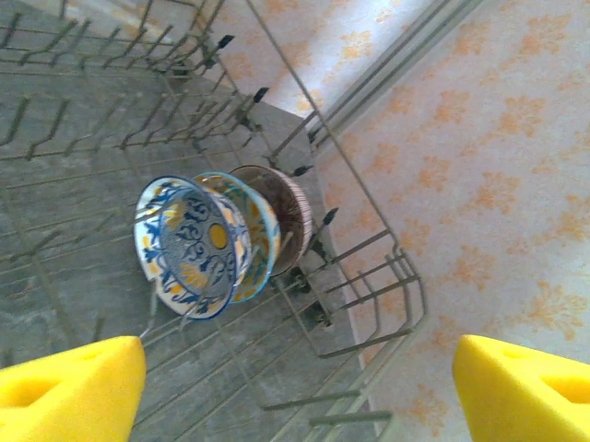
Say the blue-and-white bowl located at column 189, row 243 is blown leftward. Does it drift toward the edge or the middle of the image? the edge
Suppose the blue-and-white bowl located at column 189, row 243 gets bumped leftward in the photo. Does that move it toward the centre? no
